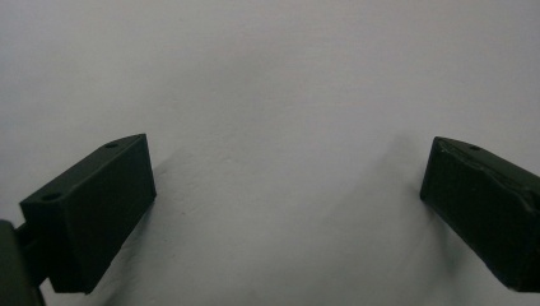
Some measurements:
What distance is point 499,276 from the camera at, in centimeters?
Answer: Depth: 6.2 cm.
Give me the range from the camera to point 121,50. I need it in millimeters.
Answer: 121 mm or so.
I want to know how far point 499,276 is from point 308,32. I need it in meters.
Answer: Roughly 0.112 m in a straight line.
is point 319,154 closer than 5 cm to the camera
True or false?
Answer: False.
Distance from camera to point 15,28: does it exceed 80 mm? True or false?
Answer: True.
